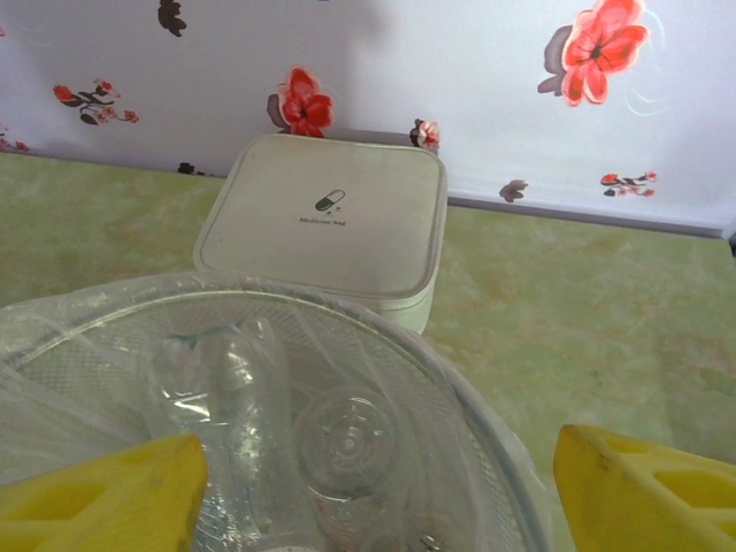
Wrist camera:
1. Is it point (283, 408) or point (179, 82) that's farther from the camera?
Point (179, 82)
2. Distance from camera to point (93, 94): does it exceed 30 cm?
Yes
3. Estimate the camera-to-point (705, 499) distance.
7.0 cm
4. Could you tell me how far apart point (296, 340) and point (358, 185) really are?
31.8 cm
